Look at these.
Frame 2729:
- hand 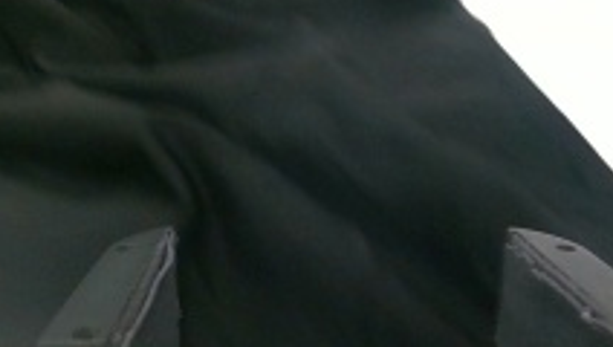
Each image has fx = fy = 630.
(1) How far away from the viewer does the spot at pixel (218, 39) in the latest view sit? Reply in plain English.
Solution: Seen from the camera, the spot at pixel (218, 39) in the latest view lies at a depth of 9.2 in.
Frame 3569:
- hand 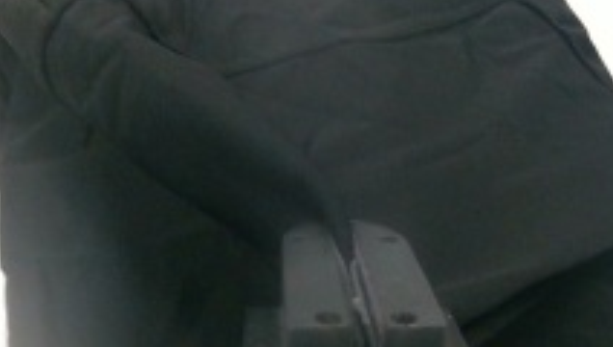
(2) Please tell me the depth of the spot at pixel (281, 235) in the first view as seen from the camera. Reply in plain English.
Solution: The camera depth at the spot at pixel (281, 235) in the first view is 7.0 in.
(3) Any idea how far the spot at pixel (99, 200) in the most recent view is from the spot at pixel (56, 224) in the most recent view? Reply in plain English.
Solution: The straight-line distance between the spot at pixel (99, 200) in the most recent view and the spot at pixel (56, 224) in the most recent view is 0.5 in.
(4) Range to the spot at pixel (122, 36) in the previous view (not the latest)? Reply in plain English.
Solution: The spot at pixel (122, 36) in the previous view (not the latest) has a depth from the camera of 9.3 in.
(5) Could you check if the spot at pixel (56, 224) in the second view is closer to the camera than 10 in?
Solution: yes
